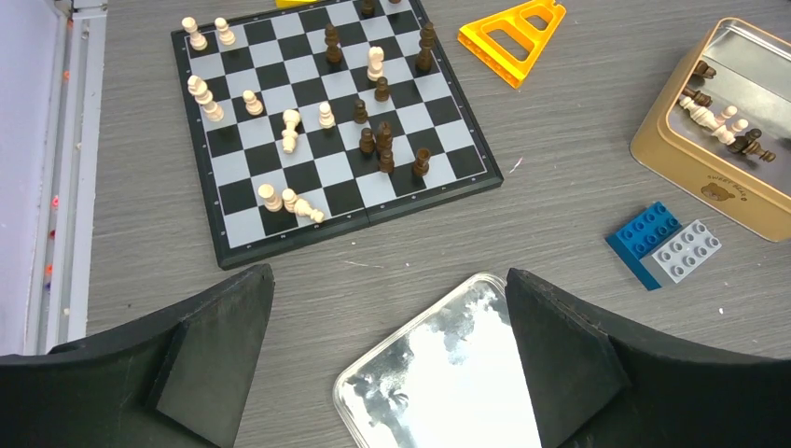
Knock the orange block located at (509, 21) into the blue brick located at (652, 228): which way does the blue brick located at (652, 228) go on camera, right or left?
right
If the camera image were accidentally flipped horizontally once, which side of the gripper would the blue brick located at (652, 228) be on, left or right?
left
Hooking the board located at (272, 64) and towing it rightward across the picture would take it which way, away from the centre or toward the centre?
toward the centre
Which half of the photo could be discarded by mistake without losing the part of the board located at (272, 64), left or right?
right
